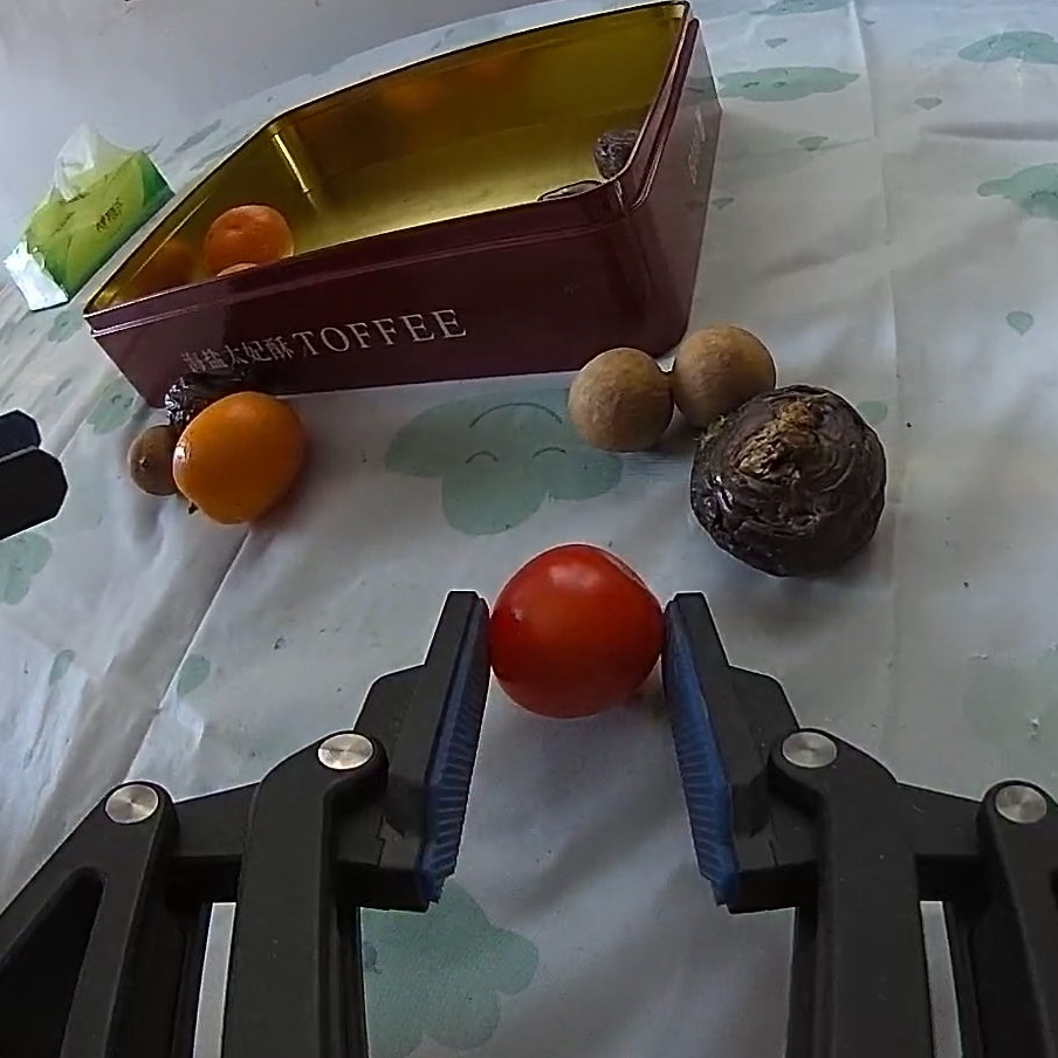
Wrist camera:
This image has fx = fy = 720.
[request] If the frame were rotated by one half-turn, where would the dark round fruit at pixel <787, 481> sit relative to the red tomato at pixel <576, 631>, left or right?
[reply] left
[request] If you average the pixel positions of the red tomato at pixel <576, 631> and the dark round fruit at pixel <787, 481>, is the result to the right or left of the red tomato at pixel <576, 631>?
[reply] right
